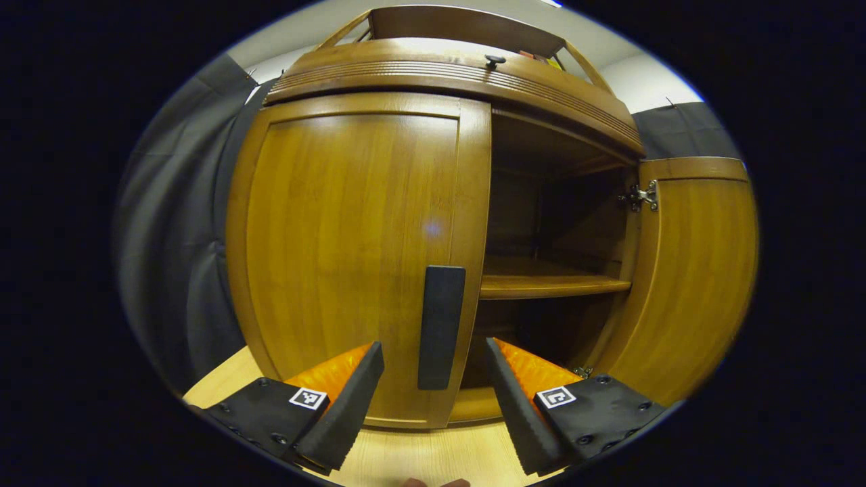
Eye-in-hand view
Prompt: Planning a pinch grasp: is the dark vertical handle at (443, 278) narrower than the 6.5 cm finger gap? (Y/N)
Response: Y

